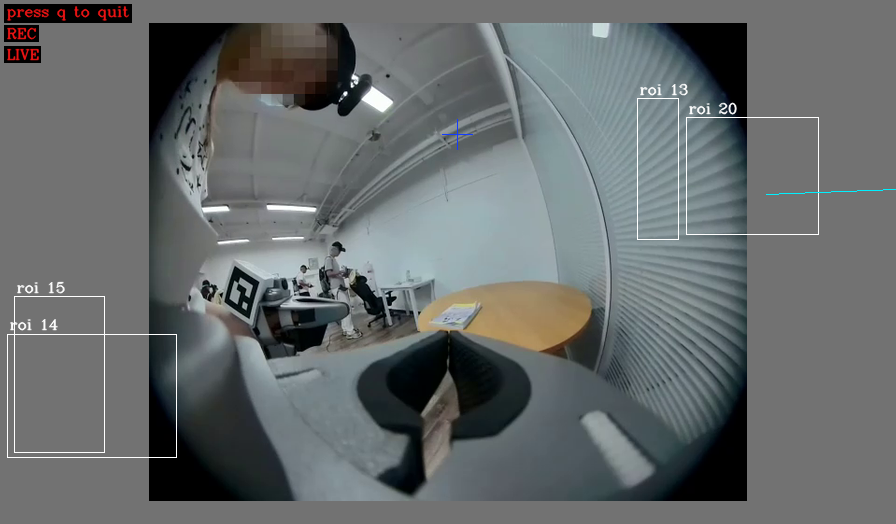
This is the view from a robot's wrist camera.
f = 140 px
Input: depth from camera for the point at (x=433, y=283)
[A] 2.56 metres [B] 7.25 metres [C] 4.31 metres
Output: A
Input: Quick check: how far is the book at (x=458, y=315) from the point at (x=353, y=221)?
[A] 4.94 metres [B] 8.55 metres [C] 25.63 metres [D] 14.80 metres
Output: A
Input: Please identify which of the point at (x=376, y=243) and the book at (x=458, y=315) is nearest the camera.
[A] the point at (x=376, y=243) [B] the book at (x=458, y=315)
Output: B
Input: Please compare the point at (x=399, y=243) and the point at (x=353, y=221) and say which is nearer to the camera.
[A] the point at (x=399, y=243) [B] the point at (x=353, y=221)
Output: A
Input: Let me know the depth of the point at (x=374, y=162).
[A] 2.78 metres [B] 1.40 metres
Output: A
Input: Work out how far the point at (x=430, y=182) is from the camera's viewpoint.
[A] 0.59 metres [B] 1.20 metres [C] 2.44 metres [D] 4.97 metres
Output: C
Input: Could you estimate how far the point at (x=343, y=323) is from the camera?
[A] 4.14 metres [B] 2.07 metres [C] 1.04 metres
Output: B
